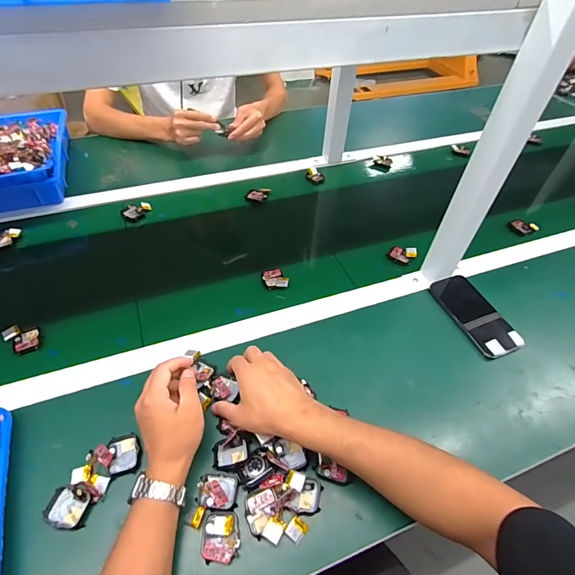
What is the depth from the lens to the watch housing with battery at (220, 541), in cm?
39.6
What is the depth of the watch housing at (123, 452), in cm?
44.9
